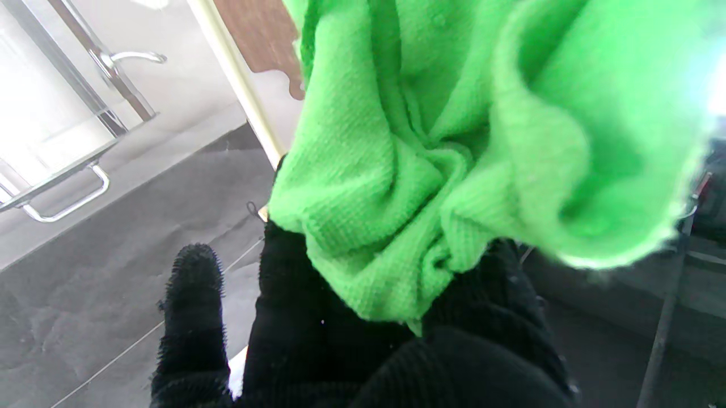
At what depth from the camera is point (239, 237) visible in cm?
49.5

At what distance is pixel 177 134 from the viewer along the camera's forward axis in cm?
42.1

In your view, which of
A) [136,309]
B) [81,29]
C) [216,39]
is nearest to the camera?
[216,39]

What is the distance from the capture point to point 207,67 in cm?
43.3

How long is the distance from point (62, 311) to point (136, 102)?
0.277m

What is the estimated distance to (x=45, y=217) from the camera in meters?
0.358

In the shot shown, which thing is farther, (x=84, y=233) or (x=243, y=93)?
(x=84, y=233)

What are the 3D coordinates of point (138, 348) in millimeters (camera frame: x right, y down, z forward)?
(-304, 197, 432)

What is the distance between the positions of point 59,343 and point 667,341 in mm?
2703

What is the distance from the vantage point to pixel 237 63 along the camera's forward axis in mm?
226

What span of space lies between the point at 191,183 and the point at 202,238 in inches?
3.29

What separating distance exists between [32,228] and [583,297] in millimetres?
2803

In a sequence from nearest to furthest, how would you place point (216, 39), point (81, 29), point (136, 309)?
point (216, 39)
point (81, 29)
point (136, 309)

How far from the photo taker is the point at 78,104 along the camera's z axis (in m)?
0.361

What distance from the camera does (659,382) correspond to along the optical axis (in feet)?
5.466

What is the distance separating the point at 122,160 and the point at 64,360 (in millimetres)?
264

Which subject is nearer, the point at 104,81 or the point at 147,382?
the point at 104,81

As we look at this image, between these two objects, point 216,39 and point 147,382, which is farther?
point 147,382

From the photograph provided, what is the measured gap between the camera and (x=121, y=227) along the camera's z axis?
0.401m

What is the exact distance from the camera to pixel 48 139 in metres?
0.351

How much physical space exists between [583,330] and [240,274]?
2394 mm

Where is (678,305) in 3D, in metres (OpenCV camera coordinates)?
(2.040, 0.612, 1.907)

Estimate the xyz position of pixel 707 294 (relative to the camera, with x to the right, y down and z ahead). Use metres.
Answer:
(2.223, 0.540, 1.898)
